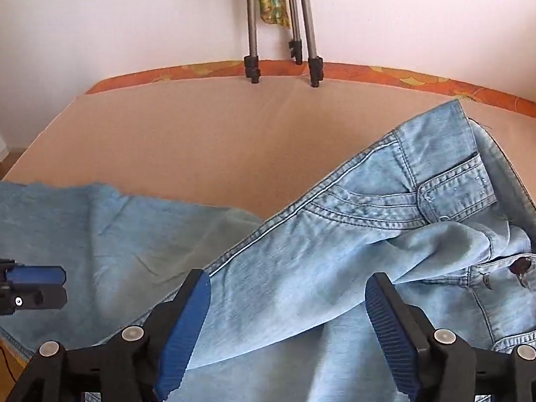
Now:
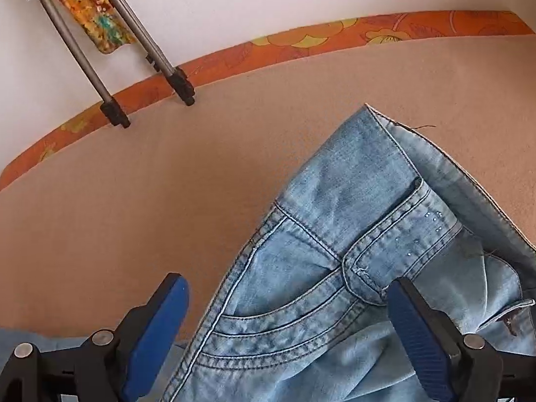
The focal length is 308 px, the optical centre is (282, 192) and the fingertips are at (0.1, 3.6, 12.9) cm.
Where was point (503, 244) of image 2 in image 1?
[524, 211]
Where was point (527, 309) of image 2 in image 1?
[534, 268]
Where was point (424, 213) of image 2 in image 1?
[475, 176]
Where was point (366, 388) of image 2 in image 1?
[418, 274]
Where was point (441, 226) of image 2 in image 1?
[483, 191]
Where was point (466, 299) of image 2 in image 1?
[496, 233]
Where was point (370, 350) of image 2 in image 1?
[429, 243]
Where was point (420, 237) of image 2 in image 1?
[469, 193]
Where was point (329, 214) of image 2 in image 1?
[420, 153]
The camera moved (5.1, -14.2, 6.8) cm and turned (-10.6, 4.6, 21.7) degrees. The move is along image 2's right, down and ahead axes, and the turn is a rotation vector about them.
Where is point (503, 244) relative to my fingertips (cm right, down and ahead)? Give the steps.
Match in image 1: (524, 211)
Lens distortion: too large to triangulate
Depth by eye: about 16.8 cm
Right of the camera: about 15.2 cm
Down from the camera: about 3.6 cm
Offset = (right, down, depth) - fingertips = (15.2, 3.6, 16.8) - (0.1, 3.6, 12.9) = (15.1, 0.0, 3.9) cm
Between the fingers? no
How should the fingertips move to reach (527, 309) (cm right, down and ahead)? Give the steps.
Match in image 1: (534, 268)
Lens distortion: too large to triangulate
Depth by eye: about 15.5 cm
Right of the camera: about 17.6 cm
Down from the camera: about 8.4 cm
Offset = (right, down, depth) - fingertips = (17.6, 8.4, 15.5) - (0.1, 3.6, 12.9) = (17.5, 4.8, 2.6) cm
Between the fingers? no
